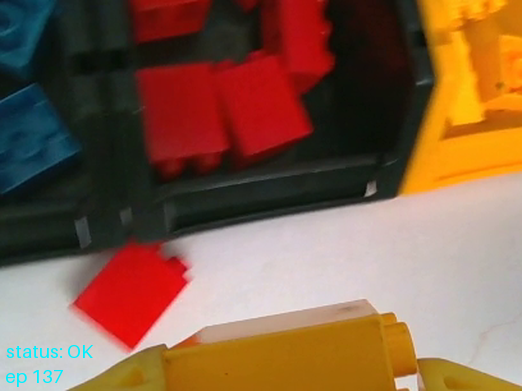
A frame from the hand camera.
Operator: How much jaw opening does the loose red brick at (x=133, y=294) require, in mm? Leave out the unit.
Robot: 39
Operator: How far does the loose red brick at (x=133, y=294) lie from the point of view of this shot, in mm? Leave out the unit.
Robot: 208
